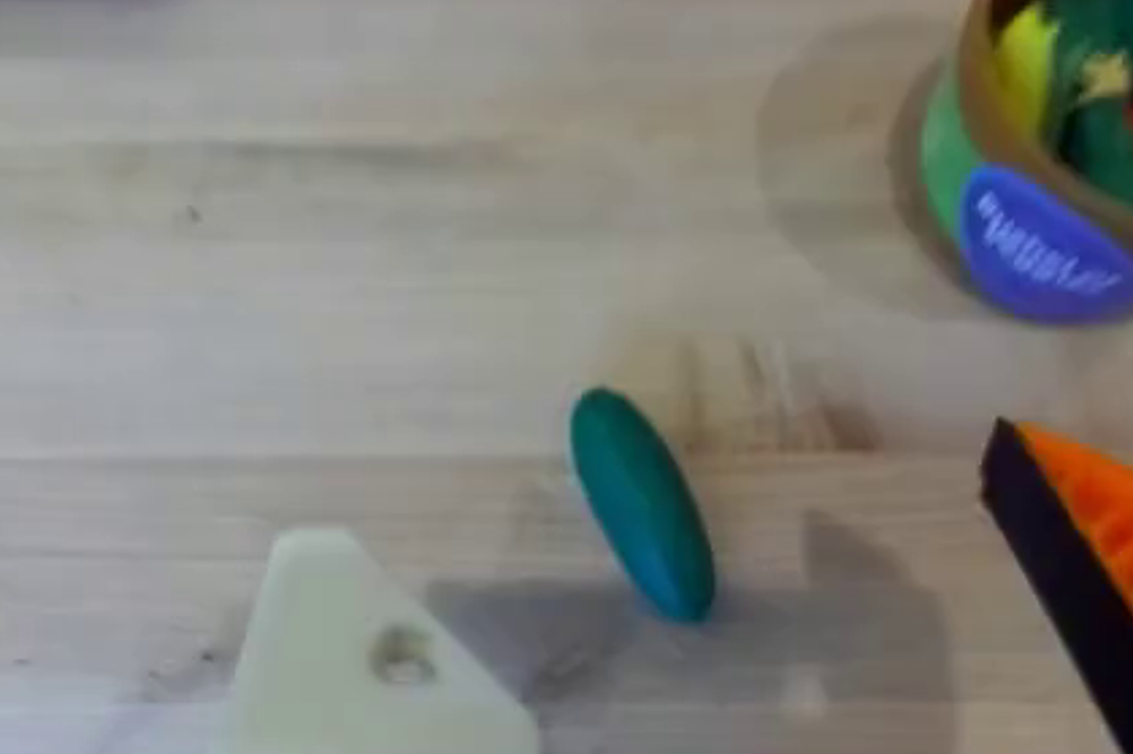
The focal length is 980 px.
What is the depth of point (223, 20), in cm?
43.1
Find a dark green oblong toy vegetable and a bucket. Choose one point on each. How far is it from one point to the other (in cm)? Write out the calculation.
Dark green oblong toy vegetable: pixel (625, 466), depth ≈ 34.0 cm
Bucket: pixel (1069, 260), depth ≈ 32.5 cm
Offset in the image plane ≈ 16.0 cm
Depth offset = 34.0 − 32.5 = 1.5 cm
Straight-line distance = √(offset in the image plane² + depth offset²) = √(16.0² + 1.5²) = 16.1 cm
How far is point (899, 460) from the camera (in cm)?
37.0
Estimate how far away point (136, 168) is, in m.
0.410
